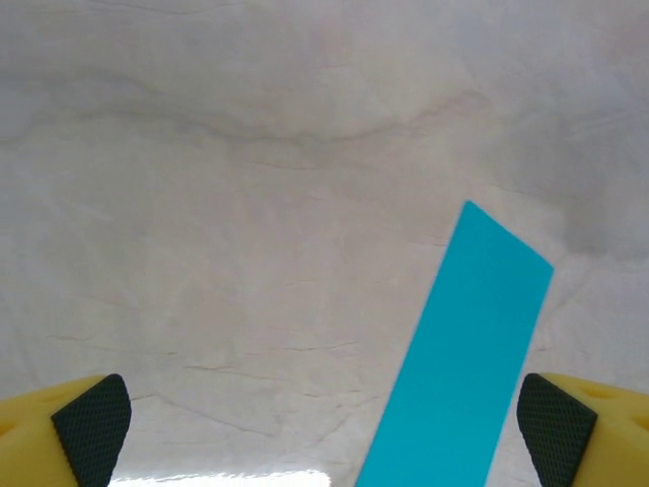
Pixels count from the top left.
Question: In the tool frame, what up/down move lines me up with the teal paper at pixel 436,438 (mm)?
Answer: In the end effector's frame, the vertical correction needed to align with the teal paper at pixel 436,438 is 138 millimetres down.

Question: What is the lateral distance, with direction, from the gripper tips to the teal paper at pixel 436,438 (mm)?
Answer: 71 millimetres to the right to line up with the teal paper at pixel 436,438.

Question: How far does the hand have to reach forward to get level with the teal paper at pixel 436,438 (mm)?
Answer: 95 millimetres or so.

